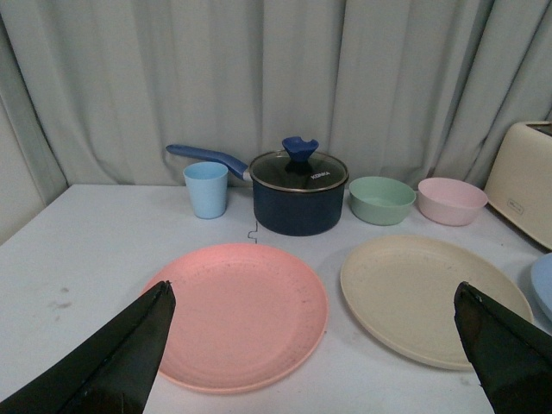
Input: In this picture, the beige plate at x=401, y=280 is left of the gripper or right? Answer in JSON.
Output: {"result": "right"}
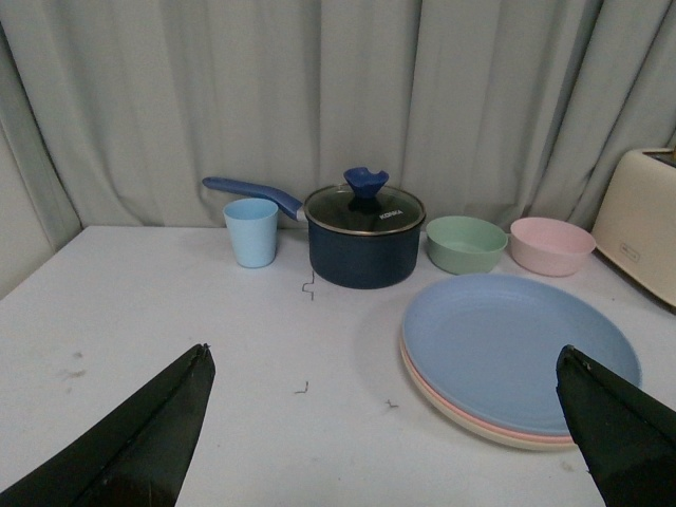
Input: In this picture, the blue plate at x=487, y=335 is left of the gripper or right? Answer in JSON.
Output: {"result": "right"}
